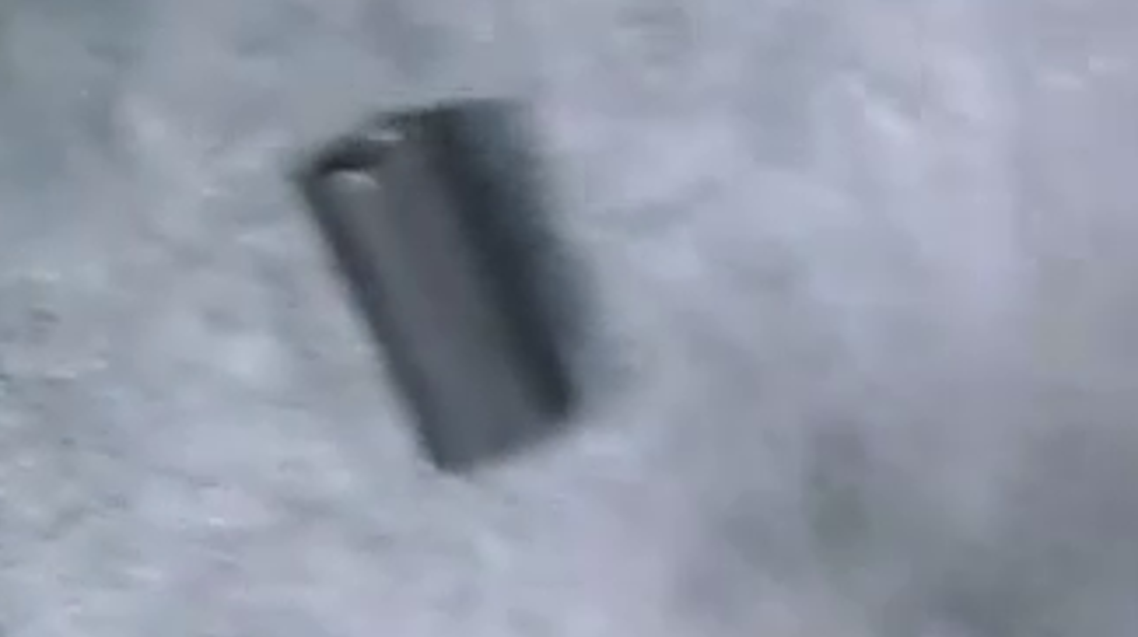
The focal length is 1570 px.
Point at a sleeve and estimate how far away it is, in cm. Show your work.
Location: (446, 288)
Opposite edges: (390, 112), (541, 439)
Size in the image = √((541 − 390)² + (439 − 112)²) = 360 px
Real size ≈ 3.9 cm
Depth = focal length × real size / size in the image = 1570 × 3.9 / 360 = 17.0 cm
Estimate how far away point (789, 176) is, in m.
0.165
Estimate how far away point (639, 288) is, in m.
0.171
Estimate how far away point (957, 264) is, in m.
0.168
